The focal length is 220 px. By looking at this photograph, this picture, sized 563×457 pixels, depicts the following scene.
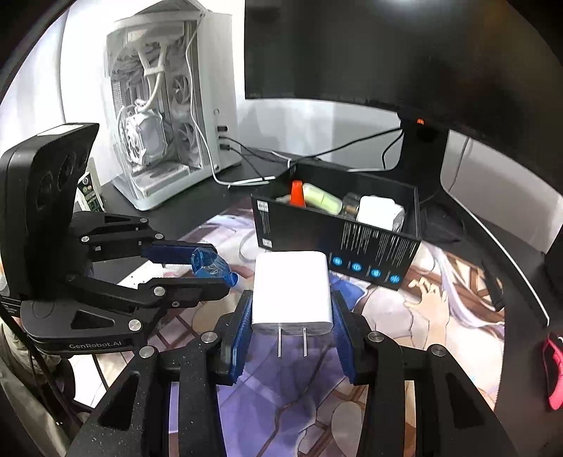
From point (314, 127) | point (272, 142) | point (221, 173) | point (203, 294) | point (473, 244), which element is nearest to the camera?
point (203, 294)

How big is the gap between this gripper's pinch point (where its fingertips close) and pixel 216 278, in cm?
5.3

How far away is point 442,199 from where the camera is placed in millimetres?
344

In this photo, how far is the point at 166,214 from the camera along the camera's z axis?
34.1cm

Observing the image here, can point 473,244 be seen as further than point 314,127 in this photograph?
No

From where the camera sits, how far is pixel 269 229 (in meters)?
0.24

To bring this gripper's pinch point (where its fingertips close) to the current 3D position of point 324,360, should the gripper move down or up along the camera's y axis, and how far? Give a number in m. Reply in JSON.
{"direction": "down", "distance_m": 0.061}

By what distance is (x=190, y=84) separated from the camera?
1.005 ft

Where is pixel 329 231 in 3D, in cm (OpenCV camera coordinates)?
(3.6, -1.1, 20.4)

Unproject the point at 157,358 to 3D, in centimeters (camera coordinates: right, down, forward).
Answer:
(-5.1, 4.4, 6.2)

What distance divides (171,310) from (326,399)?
0.17m

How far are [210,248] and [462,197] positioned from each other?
56.3cm

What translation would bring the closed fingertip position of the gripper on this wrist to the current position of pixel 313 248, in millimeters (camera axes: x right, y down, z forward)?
(22, -32, 98)

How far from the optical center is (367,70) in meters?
0.20

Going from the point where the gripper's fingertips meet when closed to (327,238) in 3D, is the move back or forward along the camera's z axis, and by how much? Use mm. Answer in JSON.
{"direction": "forward", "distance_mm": 82}

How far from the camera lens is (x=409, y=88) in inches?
7.13

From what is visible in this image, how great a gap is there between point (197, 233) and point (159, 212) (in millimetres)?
131

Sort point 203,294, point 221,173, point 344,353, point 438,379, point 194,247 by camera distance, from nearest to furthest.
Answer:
point 438,379 < point 344,353 < point 203,294 < point 194,247 < point 221,173

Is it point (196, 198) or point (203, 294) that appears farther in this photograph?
point (196, 198)

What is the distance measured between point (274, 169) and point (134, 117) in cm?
34.7

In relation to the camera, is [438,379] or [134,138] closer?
[438,379]

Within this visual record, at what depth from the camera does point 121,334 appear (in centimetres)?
7.1

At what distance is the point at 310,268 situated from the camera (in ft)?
0.38

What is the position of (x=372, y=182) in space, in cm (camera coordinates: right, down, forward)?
(10.7, -8.1, 26.6)

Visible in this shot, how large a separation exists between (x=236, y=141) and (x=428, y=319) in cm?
46.5

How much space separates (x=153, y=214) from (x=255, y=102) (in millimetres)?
621

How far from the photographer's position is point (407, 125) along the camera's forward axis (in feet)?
1.05
